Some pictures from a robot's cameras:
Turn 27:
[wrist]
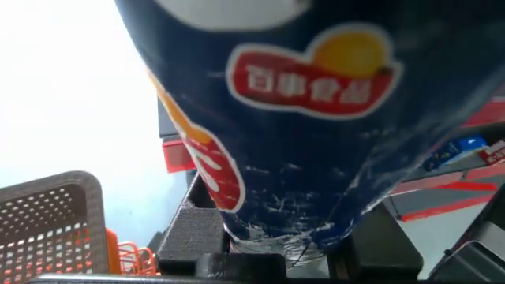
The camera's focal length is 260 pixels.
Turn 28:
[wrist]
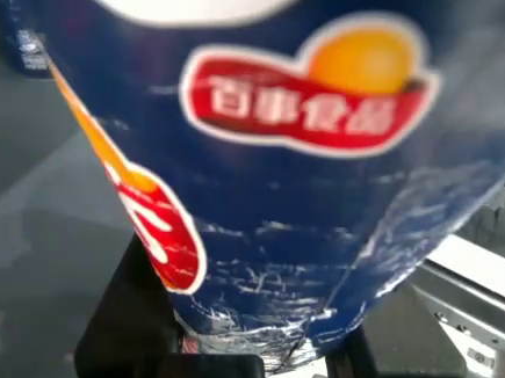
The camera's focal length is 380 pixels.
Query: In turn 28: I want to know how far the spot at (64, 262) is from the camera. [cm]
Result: roughly 22.3 centimetres
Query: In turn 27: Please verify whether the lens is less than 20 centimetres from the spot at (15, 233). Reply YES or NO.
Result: NO
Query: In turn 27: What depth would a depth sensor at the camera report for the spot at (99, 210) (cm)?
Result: roughly 28.6 centimetres
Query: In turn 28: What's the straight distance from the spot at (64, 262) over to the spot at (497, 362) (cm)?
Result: roughly 39.5 centimetres
